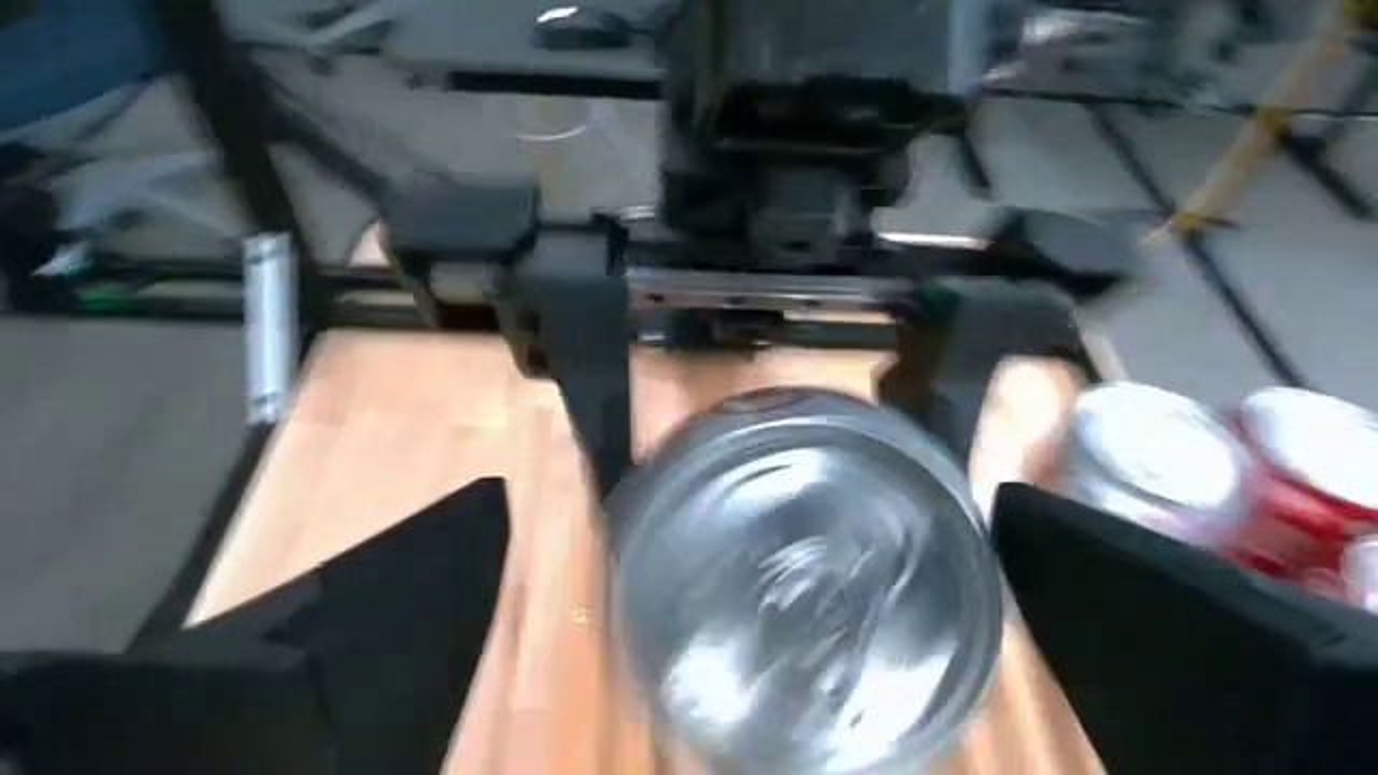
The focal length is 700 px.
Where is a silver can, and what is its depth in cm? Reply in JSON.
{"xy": [806, 573], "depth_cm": 9.9}
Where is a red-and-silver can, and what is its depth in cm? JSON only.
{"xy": [1155, 459], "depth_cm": 25.3}
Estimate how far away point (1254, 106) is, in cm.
269.6
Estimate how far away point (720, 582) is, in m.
0.099
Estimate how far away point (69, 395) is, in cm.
160.0
